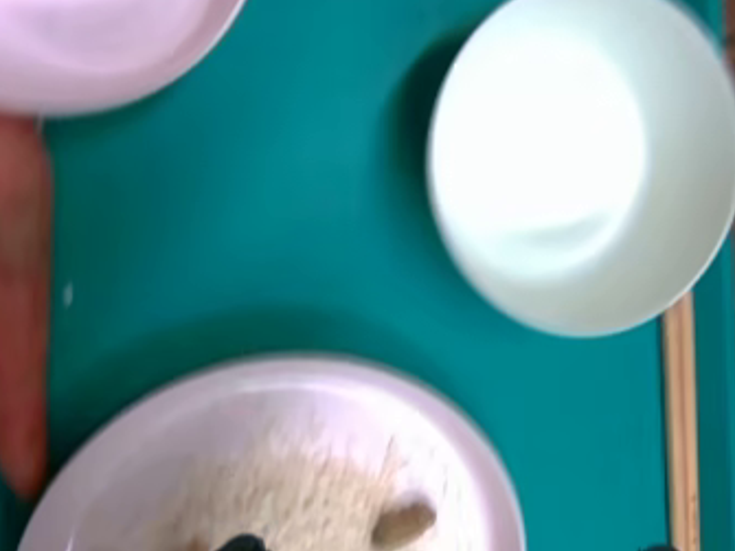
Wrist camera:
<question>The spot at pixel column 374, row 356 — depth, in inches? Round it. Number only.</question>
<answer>11</answer>
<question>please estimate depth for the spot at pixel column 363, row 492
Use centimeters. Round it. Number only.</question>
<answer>27</answer>
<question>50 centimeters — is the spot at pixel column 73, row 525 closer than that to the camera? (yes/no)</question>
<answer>yes</answer>
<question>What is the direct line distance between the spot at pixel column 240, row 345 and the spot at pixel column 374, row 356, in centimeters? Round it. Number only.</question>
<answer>5</answer>
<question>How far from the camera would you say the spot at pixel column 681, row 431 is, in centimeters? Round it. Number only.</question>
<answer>30</answer>
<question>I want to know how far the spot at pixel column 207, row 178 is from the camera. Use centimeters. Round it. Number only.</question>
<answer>26</answer>
